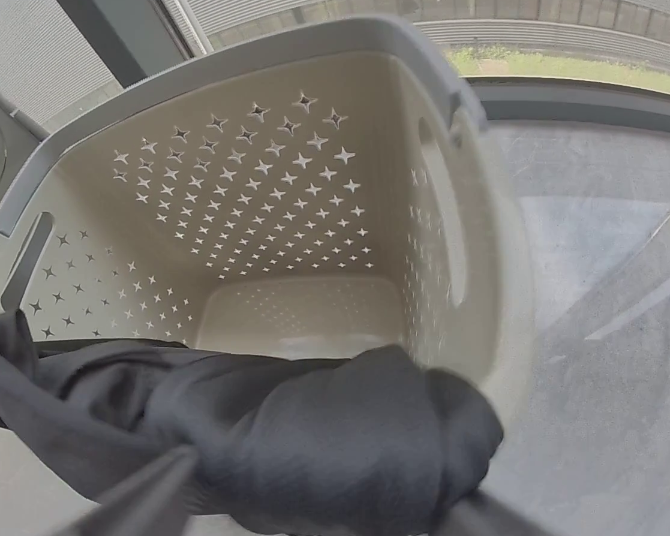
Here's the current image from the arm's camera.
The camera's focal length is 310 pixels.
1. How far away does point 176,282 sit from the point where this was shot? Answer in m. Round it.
0.43
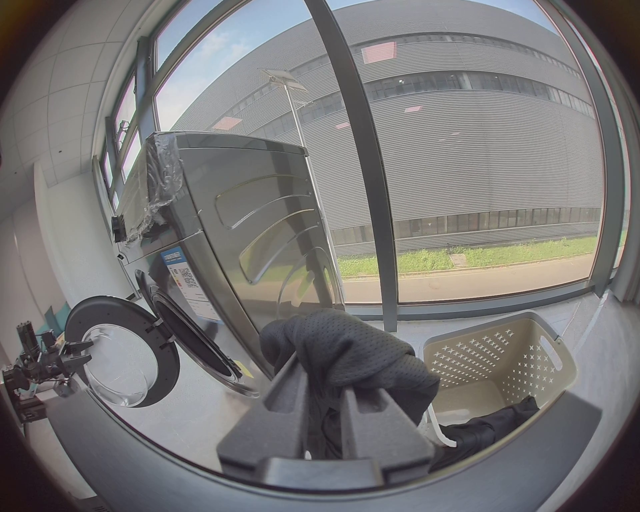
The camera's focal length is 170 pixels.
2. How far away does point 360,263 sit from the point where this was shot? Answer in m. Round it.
0.84
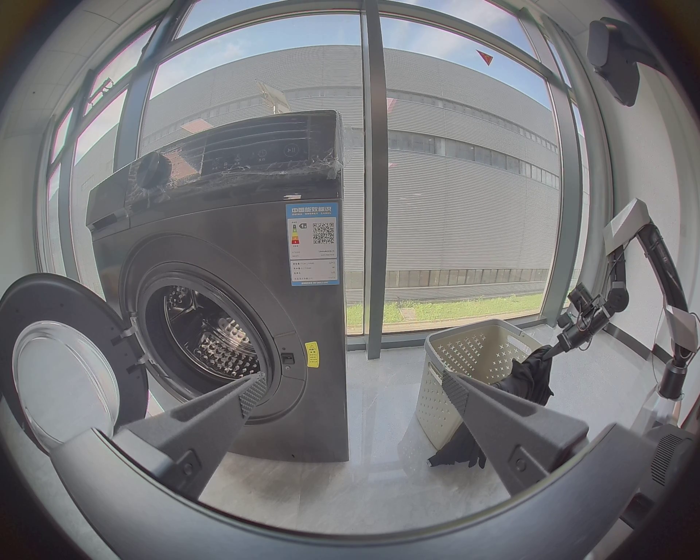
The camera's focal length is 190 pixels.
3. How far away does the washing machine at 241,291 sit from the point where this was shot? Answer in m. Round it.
0.27
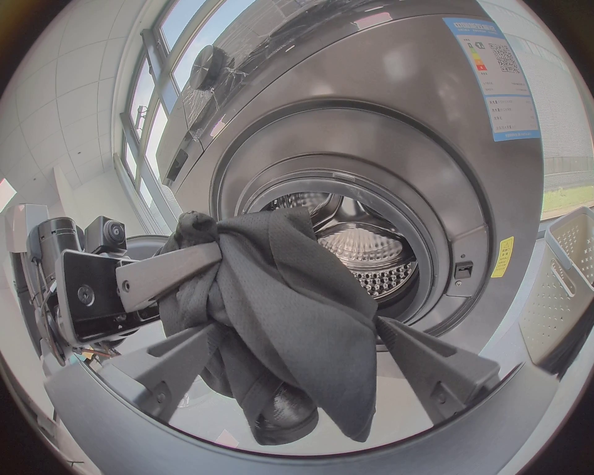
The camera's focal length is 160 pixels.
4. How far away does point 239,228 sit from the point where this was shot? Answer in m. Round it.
0.09
